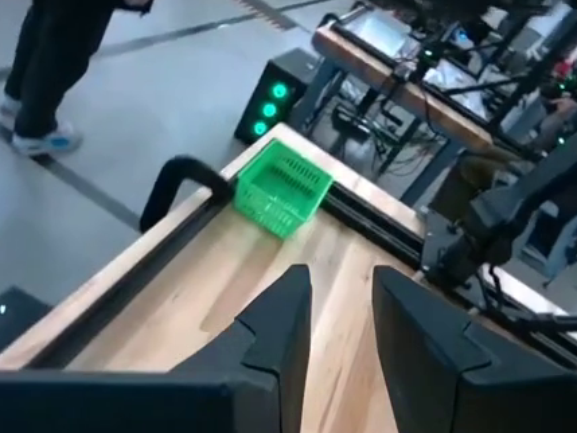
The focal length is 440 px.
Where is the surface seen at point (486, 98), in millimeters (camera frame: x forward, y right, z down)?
(1778, 828, -493)

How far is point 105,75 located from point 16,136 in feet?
2.637

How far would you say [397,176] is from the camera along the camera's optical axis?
2978 millimetres

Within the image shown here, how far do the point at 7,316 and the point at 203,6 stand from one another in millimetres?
3686

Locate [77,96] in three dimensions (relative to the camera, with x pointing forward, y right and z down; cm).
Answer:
(207.8, -99.4, -56.8)

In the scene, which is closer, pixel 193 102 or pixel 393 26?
pixel 393 26

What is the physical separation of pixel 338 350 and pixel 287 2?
5081 millimetres

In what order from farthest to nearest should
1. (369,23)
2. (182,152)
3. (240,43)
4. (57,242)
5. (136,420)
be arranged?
(240,43) → (182,152) → (369,23) → (57,242) → (136,420)

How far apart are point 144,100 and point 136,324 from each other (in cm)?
211.8

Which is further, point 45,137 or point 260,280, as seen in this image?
point 45,137

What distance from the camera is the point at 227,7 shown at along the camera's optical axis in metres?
4.099

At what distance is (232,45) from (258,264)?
10.706 feet

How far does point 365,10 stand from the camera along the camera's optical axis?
6.898 ft

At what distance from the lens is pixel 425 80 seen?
1710mm

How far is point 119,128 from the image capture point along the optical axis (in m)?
2.043

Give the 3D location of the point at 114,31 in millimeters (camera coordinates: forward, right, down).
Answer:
(2734, -1080, -1154)

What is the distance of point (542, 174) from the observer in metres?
0.605

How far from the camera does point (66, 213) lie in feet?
5.105

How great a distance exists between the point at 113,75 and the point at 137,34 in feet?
2.177

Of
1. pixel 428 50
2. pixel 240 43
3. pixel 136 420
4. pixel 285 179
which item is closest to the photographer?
pixel 136 420

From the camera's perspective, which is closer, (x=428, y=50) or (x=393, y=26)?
(x=428, y=50)

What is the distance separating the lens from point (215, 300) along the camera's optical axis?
489mm

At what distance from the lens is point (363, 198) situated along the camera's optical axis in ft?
2.666
